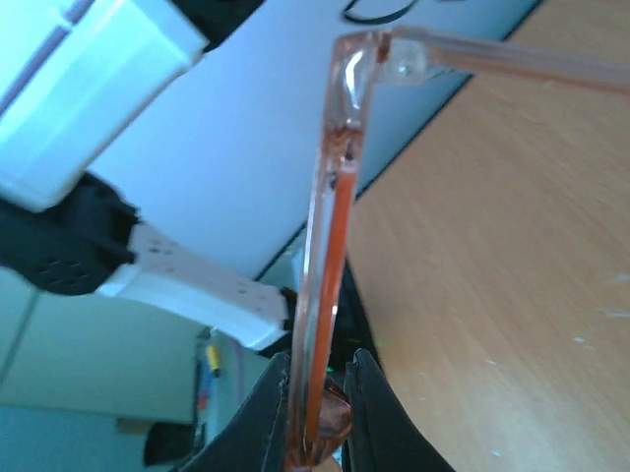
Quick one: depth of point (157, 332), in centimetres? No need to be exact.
About 96cm
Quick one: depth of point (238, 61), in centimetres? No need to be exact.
About 55cm
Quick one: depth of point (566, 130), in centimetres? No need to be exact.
About 40cm
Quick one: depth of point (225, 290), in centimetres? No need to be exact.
About 41cm
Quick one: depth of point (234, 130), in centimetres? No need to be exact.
About 62cm
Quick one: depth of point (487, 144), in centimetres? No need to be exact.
About 48cm
